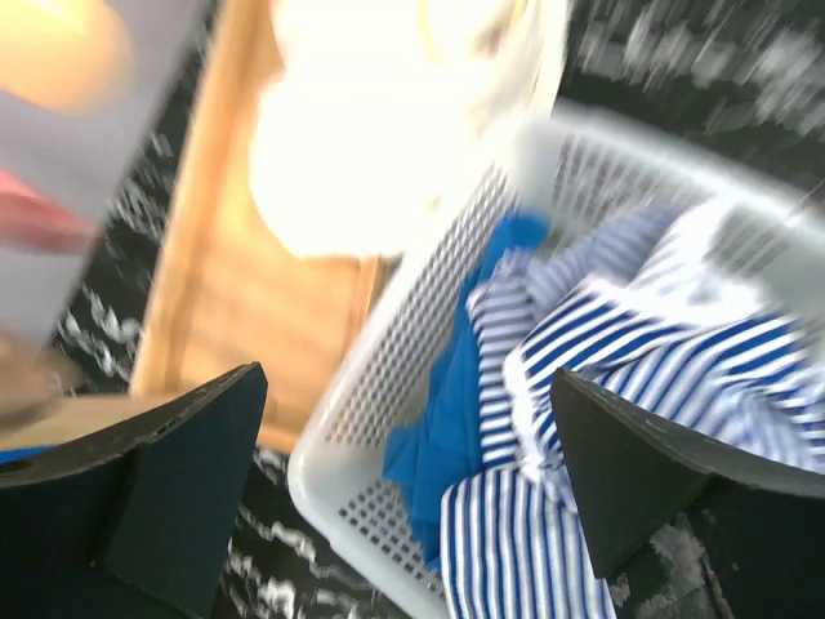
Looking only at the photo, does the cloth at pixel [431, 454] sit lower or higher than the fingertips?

lower

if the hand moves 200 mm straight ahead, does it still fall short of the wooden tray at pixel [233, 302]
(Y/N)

Y

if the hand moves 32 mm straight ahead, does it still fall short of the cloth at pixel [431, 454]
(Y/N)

Y

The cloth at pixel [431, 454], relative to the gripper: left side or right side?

right

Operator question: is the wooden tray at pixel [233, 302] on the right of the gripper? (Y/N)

N

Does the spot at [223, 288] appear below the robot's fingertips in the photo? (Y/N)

N

